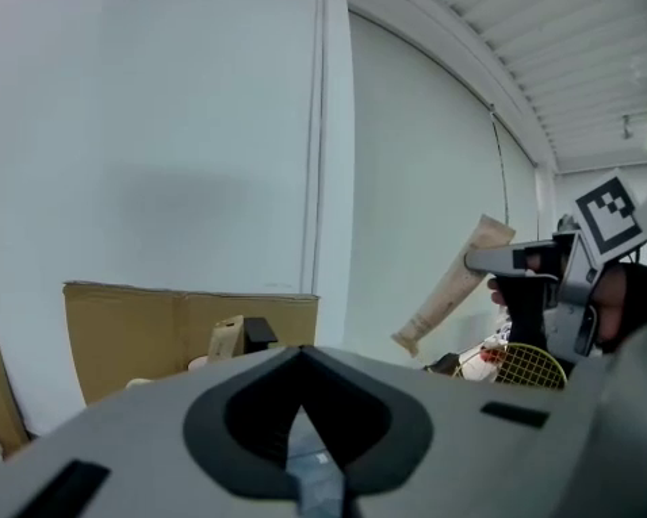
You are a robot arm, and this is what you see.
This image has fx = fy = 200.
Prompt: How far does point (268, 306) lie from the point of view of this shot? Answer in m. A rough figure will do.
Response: 0.44

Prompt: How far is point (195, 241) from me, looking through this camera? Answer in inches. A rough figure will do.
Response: 16

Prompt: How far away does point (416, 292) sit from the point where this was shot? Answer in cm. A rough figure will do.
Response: 95

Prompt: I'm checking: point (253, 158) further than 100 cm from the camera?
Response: no

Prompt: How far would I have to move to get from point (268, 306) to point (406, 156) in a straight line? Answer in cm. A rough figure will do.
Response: 91

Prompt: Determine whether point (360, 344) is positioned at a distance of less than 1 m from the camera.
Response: yes

